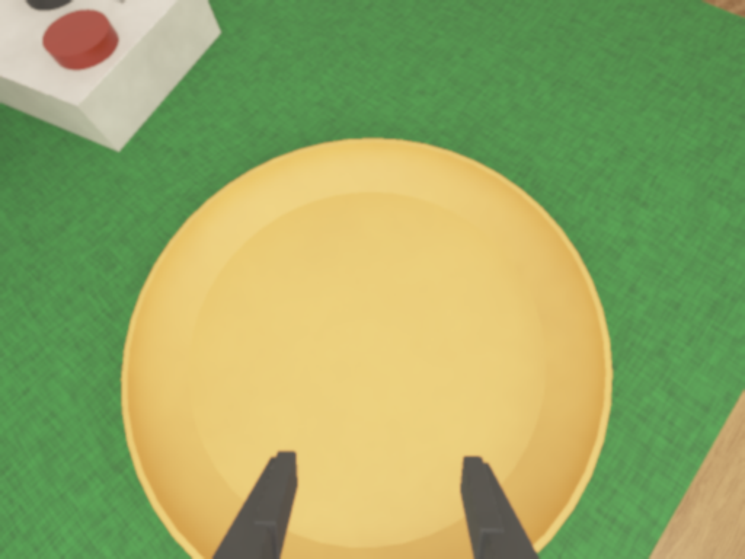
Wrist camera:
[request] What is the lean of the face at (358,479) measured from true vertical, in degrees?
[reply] 90
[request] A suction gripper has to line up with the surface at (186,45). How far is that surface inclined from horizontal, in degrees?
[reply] 90
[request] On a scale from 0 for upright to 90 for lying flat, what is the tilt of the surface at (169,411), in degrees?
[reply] 50
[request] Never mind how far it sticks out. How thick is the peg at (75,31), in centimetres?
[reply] 5
